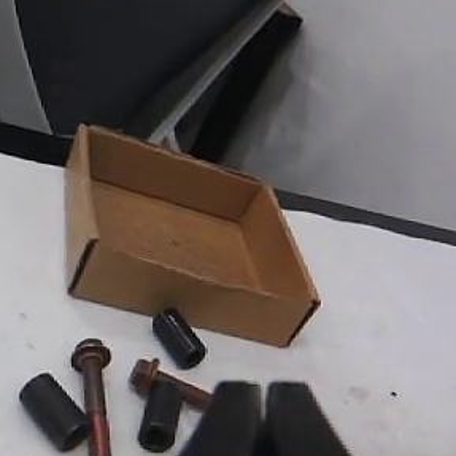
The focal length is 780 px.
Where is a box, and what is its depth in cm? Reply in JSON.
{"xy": [169, 229], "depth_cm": 57.2}
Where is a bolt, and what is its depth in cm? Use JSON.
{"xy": [91, 356], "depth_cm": 39.7}
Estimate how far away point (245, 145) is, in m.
1.591
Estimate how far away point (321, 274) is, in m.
0.629
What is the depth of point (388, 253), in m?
0.728
